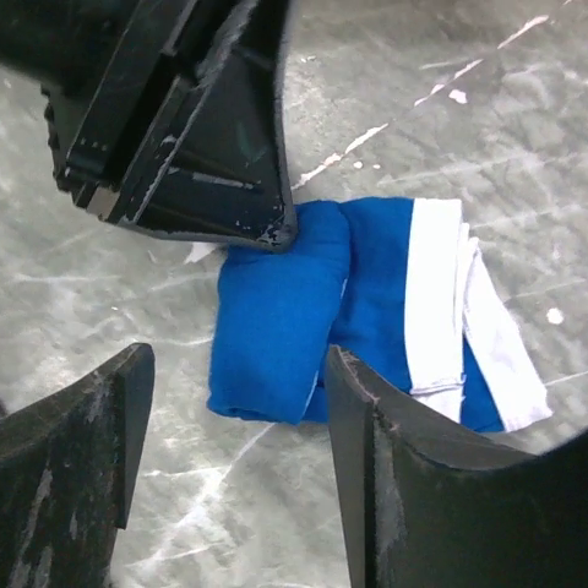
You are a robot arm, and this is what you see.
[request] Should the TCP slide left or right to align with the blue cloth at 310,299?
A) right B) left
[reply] A)
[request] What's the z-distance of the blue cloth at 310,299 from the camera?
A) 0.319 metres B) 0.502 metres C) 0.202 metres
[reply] C)
